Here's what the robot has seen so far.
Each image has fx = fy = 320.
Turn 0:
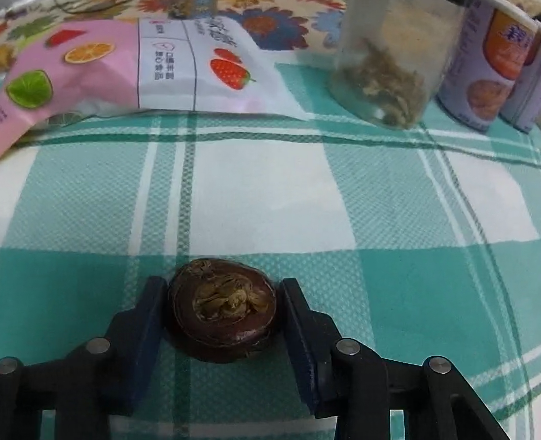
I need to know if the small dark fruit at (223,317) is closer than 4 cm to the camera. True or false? false
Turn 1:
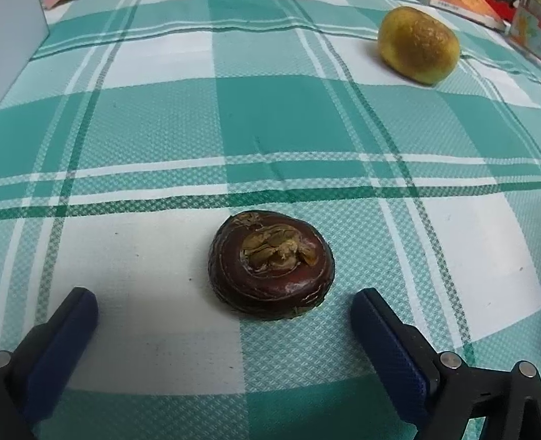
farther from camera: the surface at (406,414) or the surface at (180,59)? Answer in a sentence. That would be the surface at (180,59).
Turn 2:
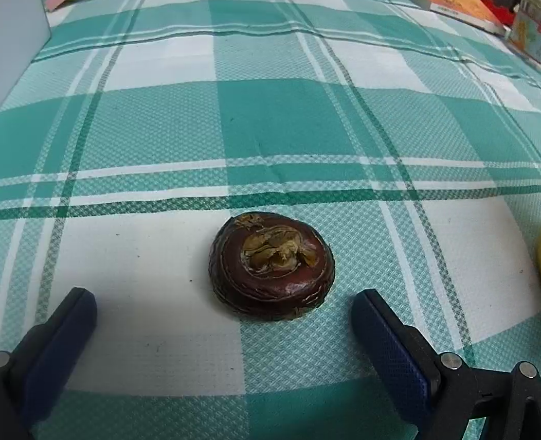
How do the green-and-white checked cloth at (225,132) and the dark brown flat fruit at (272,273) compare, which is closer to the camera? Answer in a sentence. It's the dark brown flat fruit.
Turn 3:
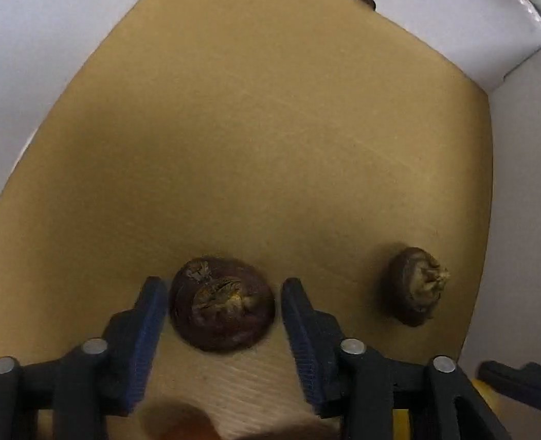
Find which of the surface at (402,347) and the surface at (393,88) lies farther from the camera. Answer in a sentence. The surface at (393,88) is further.
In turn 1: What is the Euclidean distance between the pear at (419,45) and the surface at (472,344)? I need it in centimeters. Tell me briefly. 19.2 cm or so.
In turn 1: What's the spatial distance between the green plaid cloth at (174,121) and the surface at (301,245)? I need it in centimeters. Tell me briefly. Approximately 10.4 cm.
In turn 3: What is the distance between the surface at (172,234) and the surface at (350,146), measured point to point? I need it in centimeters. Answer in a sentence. I'd say 10.9 cm.
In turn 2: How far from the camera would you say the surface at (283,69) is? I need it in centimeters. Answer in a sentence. The surface at (283,69) sits about 20.4 cm away.
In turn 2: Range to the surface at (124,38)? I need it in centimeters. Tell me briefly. Around 22.3 cm.
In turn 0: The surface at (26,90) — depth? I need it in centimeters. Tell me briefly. Around 13.5 cm.
